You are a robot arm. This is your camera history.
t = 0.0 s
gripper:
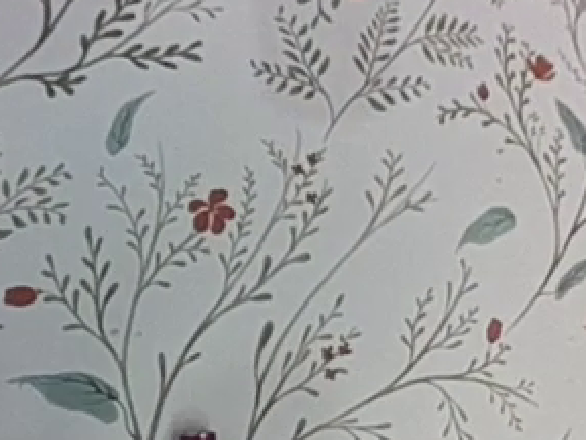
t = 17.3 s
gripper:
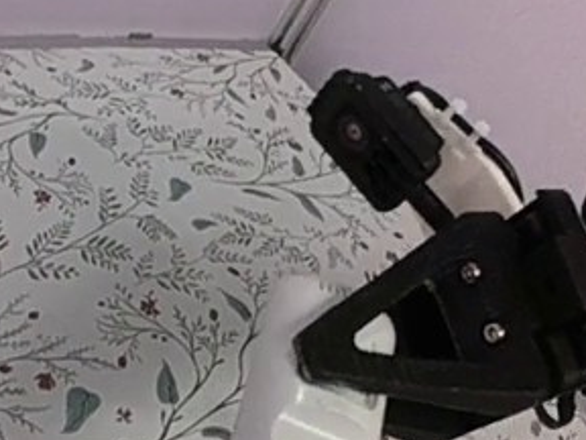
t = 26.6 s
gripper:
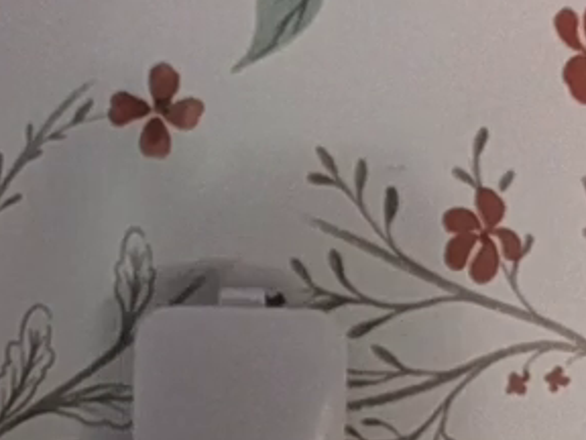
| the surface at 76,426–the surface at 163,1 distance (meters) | 0.063 |
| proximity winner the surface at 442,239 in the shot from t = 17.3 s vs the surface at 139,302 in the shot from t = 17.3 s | surface at 442,239 in the shot from t = 17.3 s |
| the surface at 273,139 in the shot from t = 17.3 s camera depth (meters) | 0.677 |
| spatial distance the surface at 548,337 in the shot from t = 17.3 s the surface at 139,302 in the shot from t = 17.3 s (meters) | 0.299 |
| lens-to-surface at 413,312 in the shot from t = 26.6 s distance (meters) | 0.098 |
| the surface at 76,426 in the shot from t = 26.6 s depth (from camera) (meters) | 0.093 |
